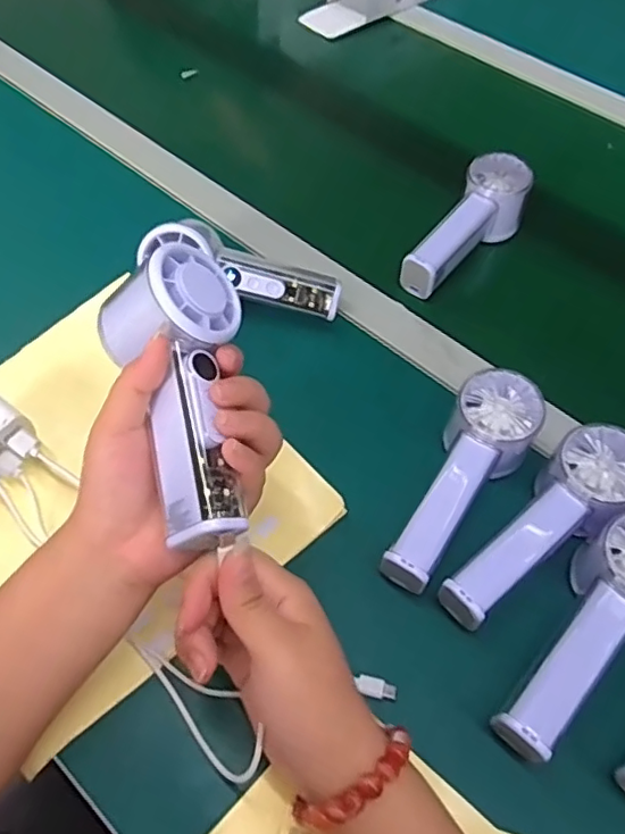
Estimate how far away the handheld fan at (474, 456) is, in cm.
42.3
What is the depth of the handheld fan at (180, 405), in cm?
32.4
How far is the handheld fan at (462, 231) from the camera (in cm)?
55.8
